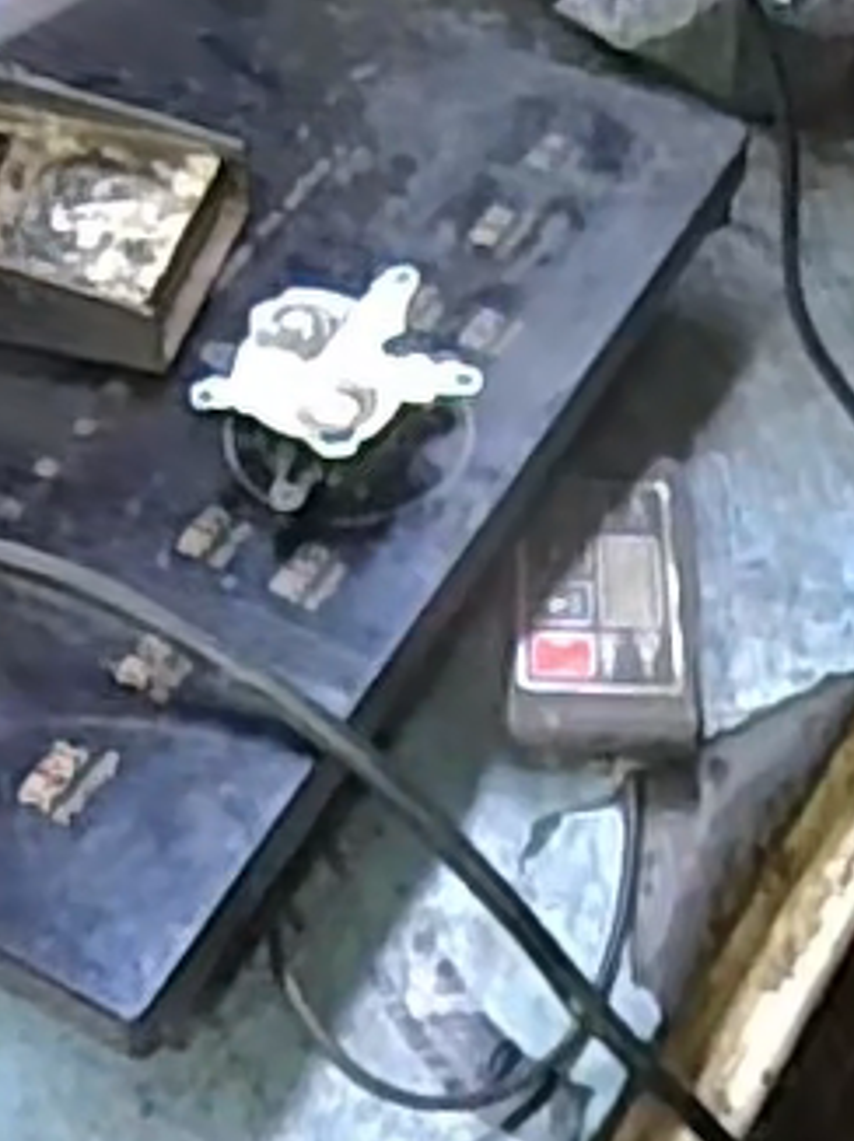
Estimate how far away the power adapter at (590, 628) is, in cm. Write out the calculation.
Opposite edges: (605, 479), (605, 758)
True size ≈ 6.8 cm
Size in the image = 758 − 479 = 279 px
Focal length ≈ 2020 px
Depth = focal length × true size ÷ size in the image = 2020 × 6.8 ÷ 279 = 49.2 cm
